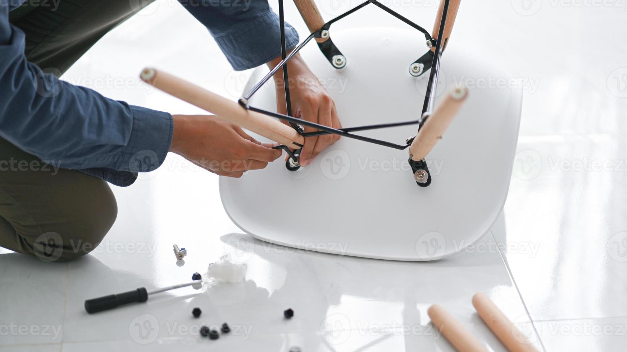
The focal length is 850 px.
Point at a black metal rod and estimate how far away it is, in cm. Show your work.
Position in the image: (325, 128)
Edge pixels: (248, 107), (404, 148)
Span in pixels = sqrt((404 - 248)^2 + (148 - 107)^2) = 161 px
True span: about 19.6 cm
Distance = focal length * true span / span in pixels = 850 * 19.6 / 161 = 103.5 cm
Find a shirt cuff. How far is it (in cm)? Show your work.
Position in the image: (256, 42)
Edge pixels: (224, 54), (294, 29)
Span in pixels = sqrt((294 - 224)^2 + (54 - 29)^2) = 74 px
True span: about 10.8 cm
Distance = focal length * true span / span in pixels = 850 * 10.8 / 74 = 124.1 cm
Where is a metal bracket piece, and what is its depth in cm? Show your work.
Position in the image: (330, 49)
Edge pixels: (318, 31), (341, 67)
Span in pixels = sqrt((341 - 318)^2 + (67 - 31)^2) = 43 px
True span: about 6.3 cm
Distance = focal length * true span / span in pixels = 850 * 6.3 / 43 = 124.5 cm
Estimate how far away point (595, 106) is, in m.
1.587
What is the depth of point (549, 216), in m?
1.310
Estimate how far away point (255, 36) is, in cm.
124.2
